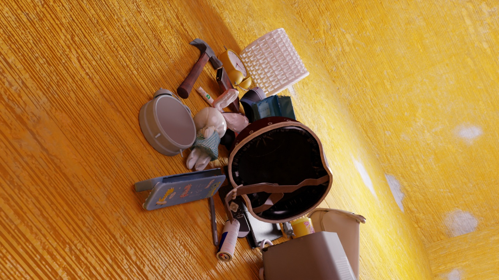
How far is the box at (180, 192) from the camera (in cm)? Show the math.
Edges: (136, 191), (222, 172)
True size ~ 16.6 cm
Size in pixels = sqrt((222 - 136)**2 + (191 - 172)**2) = 88 px
Focal length ~ 360 px
Distance = focal length * true size / size in pixels = 360 * 16.6 / 88 = 67.9 cm
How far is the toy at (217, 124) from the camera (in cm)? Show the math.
Edges: (236, 89), (188, 168)
True size ~ 21.1 cm
Size in pixels = sqrt((236 - 188)**2 + (168 - 89)**2) = 92 px
Distance = focal length * true size / size in pixels = 360 * 21.1 / 92 = 82.6 cm
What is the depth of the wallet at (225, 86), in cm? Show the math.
Edges: (217, 68), (238, 112)
True size ~ 13.9 cm
Size in pixels = sqrt((238 - 217)**2 + (112 - 68)**2) = 49 px
Distance = focal length * true size / size in pixels = 360 * 13.9 / 49 = 102.1 cm
